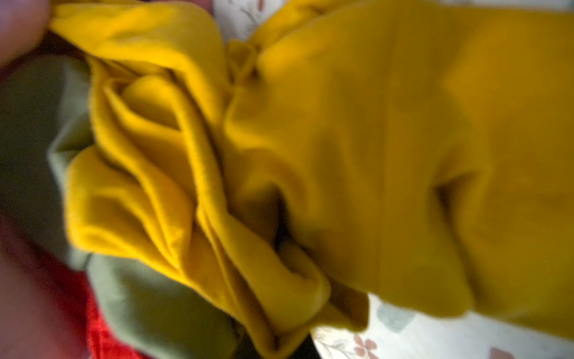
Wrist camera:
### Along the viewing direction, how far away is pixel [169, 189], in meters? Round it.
Maybe 0.08 meters.

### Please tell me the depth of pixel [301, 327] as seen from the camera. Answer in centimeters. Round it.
Depth: 6 centimeters.

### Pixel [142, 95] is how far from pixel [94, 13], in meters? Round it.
Roughly 0.05 meters.

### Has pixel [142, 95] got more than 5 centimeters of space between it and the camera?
Yes

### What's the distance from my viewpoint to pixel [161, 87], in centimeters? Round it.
The camera is 8 centimeters from pixel [161, 87].

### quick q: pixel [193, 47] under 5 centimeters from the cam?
No

